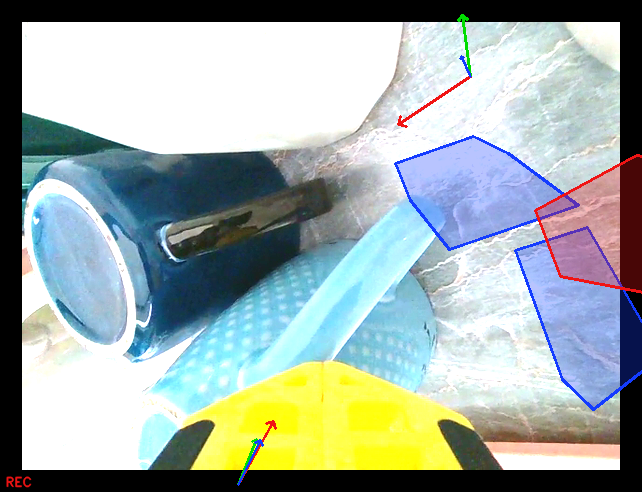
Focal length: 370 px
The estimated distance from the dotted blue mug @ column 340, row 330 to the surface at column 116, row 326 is 90 mm.
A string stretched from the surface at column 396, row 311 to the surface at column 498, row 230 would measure 51 mm.
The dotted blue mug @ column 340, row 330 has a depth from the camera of 94 mm.
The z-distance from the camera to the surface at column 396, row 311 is 129 mm.
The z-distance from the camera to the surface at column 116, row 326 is 133 mm.
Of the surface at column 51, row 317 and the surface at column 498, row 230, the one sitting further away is the surface at column 51, row 317.
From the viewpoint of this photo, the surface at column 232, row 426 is 62 mm away.
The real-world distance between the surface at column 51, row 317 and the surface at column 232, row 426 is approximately 178 mm.
